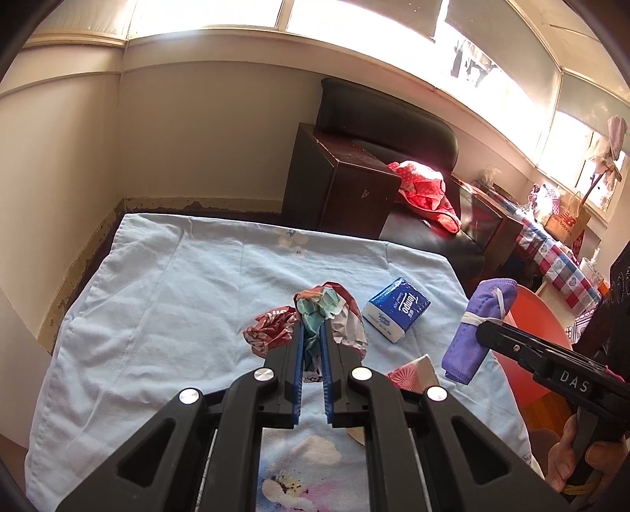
Nearer to camera: the spot at (165, 287), or the spot at (254, 160)?
(A) the spot at (165, 287) (B) the spot at (254, 160)
(A) the spot at (165, 287)
What's the camera depth reading for the spot at (149, 301)?
(A) 208 mm (B) 339 mm
(A) 208 mm
From this vantage point, how far off is the spot at (386, 410)?
(A) 30 mm (B) 58 mm (C) 112 mm
(B) 58 mm
Pick the nearer of the spot at (201, 399) and the spot at (191, 384).
(A) the spot at (191, 384) (B) the spot at (201, 399)
(B) the spot at (201, 399)
Estimate the distance between the camera and the spot at (188, 111).
(A) 840 mm (B) 1734 mm
(A) 840 mm
Calculate the distance from the spot at (165, 287) to the spot at (149, 301).
27 mm
